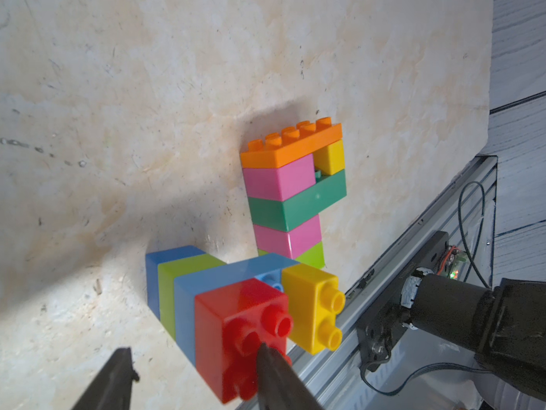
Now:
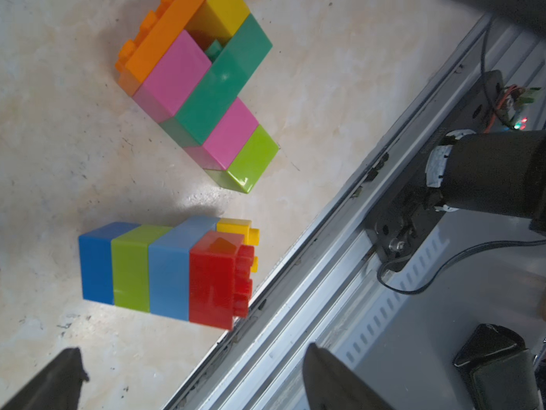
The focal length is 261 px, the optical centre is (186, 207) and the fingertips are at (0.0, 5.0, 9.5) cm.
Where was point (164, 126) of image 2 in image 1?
[257, 207]
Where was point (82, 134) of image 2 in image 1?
[202, 195]
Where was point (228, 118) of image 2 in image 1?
[308, 224]
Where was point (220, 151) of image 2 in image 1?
[295, 244]
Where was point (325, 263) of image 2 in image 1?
[326, 351]
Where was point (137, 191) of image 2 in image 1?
[222, 252]
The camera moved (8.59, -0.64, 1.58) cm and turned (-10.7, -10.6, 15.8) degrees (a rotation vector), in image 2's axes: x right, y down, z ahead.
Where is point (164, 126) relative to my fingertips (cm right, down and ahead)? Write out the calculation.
In image 1: (257, 207)
Lens distortion: small
Corrected for the turn = (257, 207) rotated by (10.7, 10.6, -15.8) degrees = (304, 128)
Parallax in x = 304 - 164 = 140 px
Pixels from centre = 304 - 186 = 118 px
Depth = (focal length * move right - pixels from centre * move ahead) / parallax = (261 * 8.59 - 118 * 1.58) / 140 = (2241.99 - 186.44) / 140 = 2055.55 / 140 = 14.7 cm
Right of the camera ~ -1.2 cm
Down from the camera ~ -4.3 cm
From the fingertips = (right, down, depth) - fingertips = (-1.2, -4.3, 14.7) - (0.0, 5.0, 9.5) = (-1.2, -9.3, 5.2) cm
Between the fingers? no
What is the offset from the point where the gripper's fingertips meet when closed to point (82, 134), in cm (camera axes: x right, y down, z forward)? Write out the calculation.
In image 1: (202, 195)
Lens distortion: small
Corrected for the turn = (202, 195) rotated by (10.7, 10.6, -15.8) degrees = (241, 134)
Parallax in x = 241 - 82 = 159 px
Pixels from centre = 241 - 186 = 55 px
Depth = (focal length * move right - pixels from centre * move ahead) / parallax = (261 * 8.59 - 55 * 1.58) / 159 = (2241.99 - 86.9) / 159 = 2155.09 / 159 = 13.6 cm
Right of the camera ~ -5.4 cm
Down from the camera ~ -3.6 cm
From the fingertips = (right, down, depth) - fingertips = (-5.4, -3.6, 13.6) - (0.0, 5.0, 9.5) = (-5.4, -8.6, 4.1) cm
Between the fingers? no
